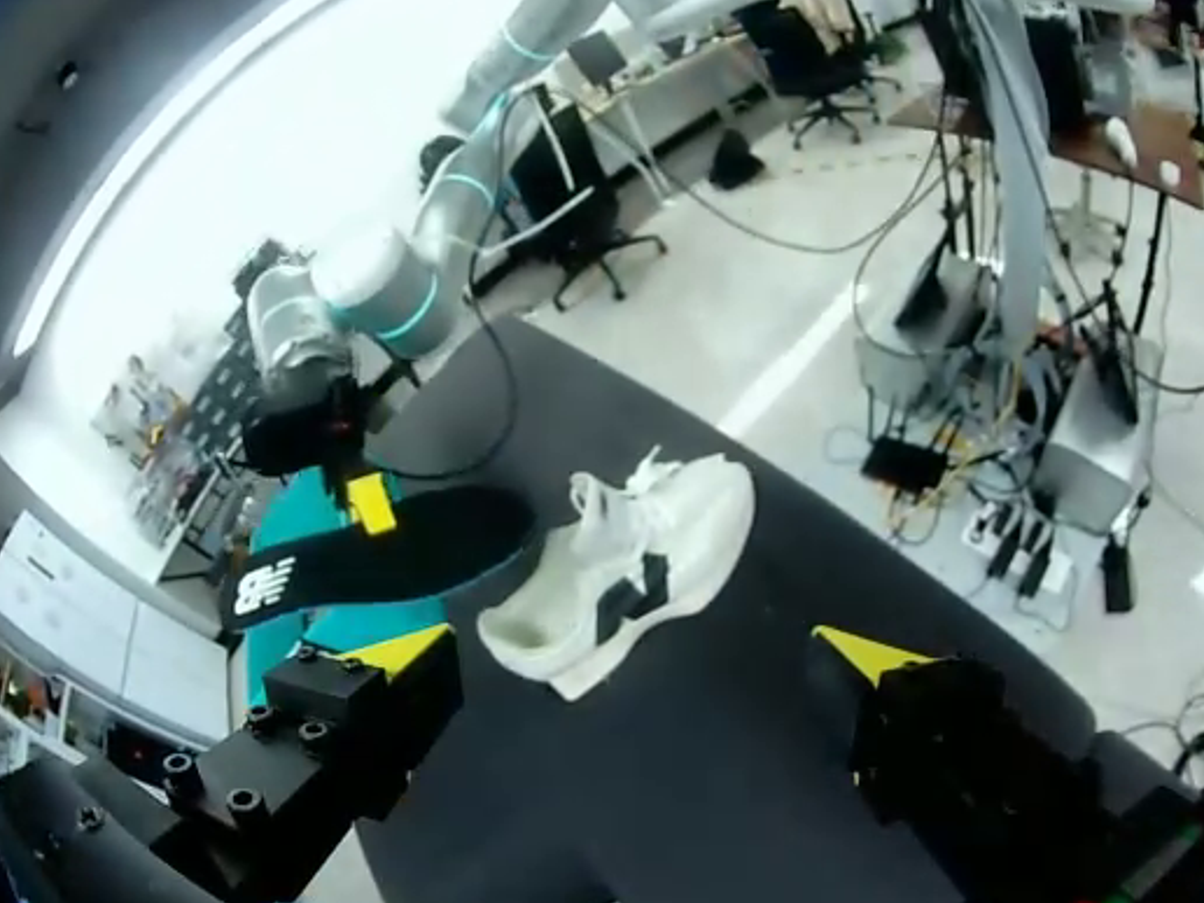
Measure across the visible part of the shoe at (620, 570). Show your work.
Actual span ≈ 25.7 cm
Edge pixels: (546, 683), (696, 457)
Span in the image = √((696 − 546)² + (683 − 457)²) = 271 px
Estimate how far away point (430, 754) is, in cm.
46.0
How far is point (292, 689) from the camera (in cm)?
5.7
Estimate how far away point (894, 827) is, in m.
0.245
